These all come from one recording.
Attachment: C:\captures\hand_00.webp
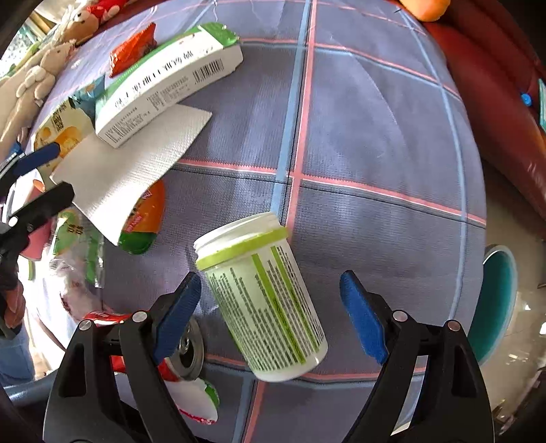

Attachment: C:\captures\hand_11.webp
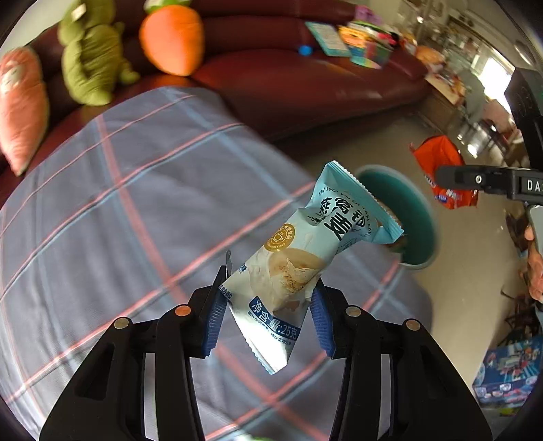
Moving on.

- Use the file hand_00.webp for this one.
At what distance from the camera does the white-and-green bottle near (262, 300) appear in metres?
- 0.092 meters
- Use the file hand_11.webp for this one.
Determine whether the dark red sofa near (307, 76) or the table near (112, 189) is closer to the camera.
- The table
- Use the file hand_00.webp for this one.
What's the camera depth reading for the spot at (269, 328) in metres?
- 0.091 meters
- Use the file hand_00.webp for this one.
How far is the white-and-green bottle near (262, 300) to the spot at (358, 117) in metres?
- 0.157 meters
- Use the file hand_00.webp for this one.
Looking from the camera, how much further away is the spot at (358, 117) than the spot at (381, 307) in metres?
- 0.072 meters
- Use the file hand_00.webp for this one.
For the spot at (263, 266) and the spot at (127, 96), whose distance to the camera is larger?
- The spot at (127, 96)
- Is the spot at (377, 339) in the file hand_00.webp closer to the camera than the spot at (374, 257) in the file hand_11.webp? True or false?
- True
